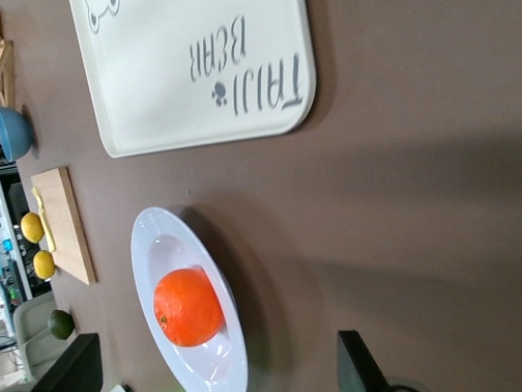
fingertip distance (the plate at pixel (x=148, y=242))	29.7cm
end effector advance needed to reach the orange	19.3cm
sideways alignment to the orange	Left: 4.1cm
